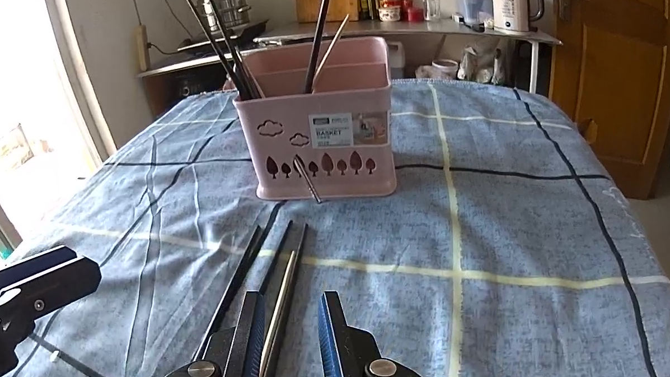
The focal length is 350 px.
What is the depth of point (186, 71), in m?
1.548
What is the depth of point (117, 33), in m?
1.306
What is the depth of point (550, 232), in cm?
23.9
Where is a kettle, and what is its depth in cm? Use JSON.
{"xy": [512, 15], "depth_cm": 86.3}
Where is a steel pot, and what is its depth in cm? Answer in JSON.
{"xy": [233, 5], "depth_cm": 133.2}
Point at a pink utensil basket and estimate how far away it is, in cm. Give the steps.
Pixel: (338, 127)
Opposite edges: (242, 124), (389, 115)
Size in the image = √((389 - 242)² + (124 - 115)²) = 147 px
Actual size ≈ 13.6 cm
Distance = focal length · actual size / size in the image = 350 · 13.6 / 147 = 32.4 cm
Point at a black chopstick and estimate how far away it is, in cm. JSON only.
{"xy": [313, 61], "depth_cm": 26.5}
